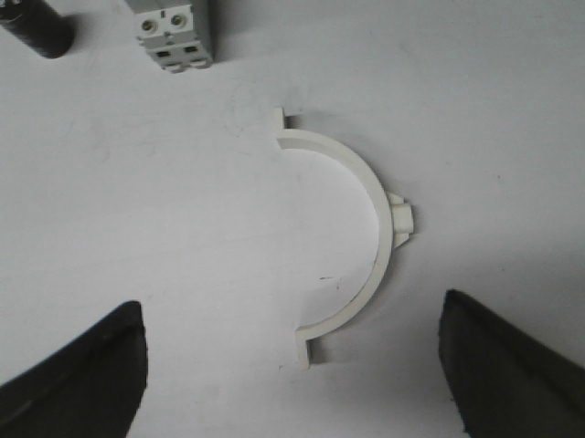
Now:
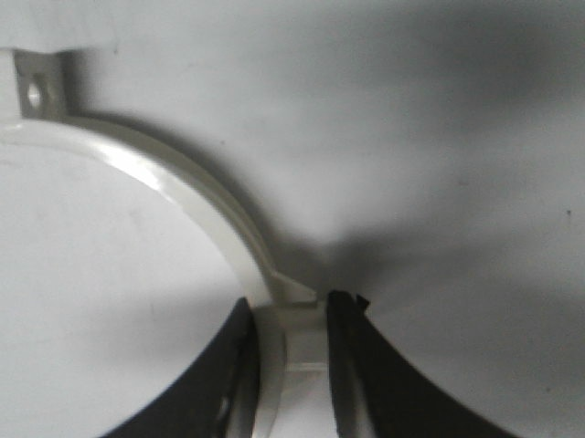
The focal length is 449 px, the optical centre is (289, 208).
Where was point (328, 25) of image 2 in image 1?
[388, 100]
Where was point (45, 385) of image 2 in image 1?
[242, 262]
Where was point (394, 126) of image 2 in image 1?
[417, 139]
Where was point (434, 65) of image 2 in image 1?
[433, 115]
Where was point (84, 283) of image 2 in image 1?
[270, 208]
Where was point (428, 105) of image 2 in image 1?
[432, 131]
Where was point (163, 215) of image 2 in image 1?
[311, 177]
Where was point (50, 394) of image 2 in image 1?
[244, 267]
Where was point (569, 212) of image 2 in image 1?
[502, 178]
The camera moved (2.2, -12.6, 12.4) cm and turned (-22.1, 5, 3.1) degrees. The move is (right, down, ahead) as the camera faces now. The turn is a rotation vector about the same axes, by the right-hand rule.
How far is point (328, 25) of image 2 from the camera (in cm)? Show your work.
In image 1: (388, 100)
Lens distortion: small
Without the rotation = (388, 100) rotated by (22.1, -5, -3.1) degrees = (350, -115)
Shift in y = -115 - 25 = -140 px
Pixels from centre = -115 - 208 = -323 px
Depth = (focal length × move down - pixels from centre × move ahead) / shift = (449 × (-12.6) - (-323) × 12.4) / (-140) = (-5657.4 - (-4005.2)) / (-140) = -1652.2 / (-140) = 11.8 cm
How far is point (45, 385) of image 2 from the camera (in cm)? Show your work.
In image 1: (242, 262)
Lens distortion: small
Without the rotation = (242, 262) rotated by (22.1, -5, -3.1) degrees = (198, 89)
Shift in y = 89 - 385 = -296 px
Pixels from centre = 89 - 208 = -119 px
Depth = (focal length × move down - pixels from centre × move ahead) / shift = (449 × (-12.6) - (-119) × 12.4) / (-296) = (-5657.4 - (-1475.6)) / (-296) = -4181.8 / (-296) = 14.1 cm
